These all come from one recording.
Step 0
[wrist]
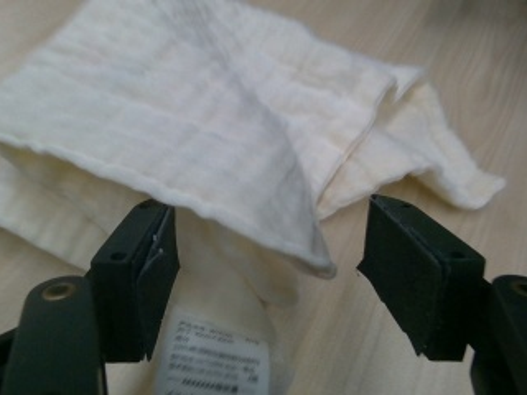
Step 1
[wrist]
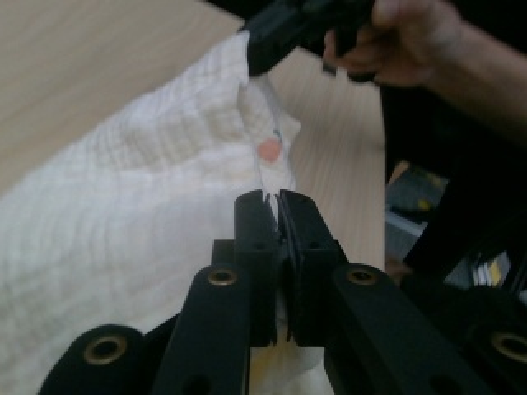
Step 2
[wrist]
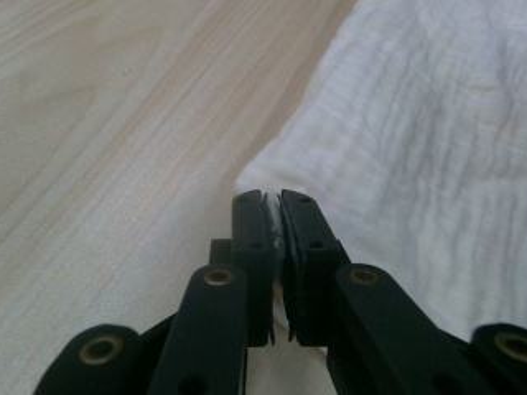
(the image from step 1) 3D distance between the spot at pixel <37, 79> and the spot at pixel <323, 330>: 0.300 meters.
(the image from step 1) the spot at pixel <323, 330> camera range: 0.074 meters.
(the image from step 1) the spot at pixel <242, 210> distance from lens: 0.091 meters.
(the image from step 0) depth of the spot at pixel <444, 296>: 0.071 meters.
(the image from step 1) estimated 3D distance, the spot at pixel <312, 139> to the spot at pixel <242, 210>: 0.284 meters.
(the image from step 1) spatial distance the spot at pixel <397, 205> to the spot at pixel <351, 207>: 1.261 meters.
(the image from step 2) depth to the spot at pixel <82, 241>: 0.102 meters.
